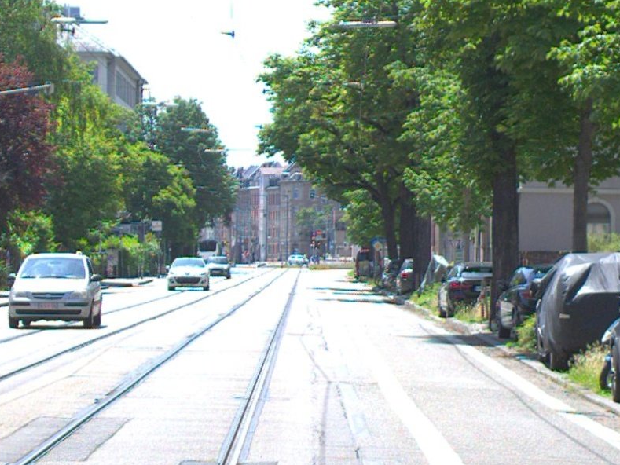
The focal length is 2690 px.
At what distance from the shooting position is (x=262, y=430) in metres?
23.2

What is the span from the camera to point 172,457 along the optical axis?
19727 millimetres

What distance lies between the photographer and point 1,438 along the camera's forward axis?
21.0 m

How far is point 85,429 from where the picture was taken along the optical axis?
73.6 ft

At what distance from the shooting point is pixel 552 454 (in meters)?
21.3

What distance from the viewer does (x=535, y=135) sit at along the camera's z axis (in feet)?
183
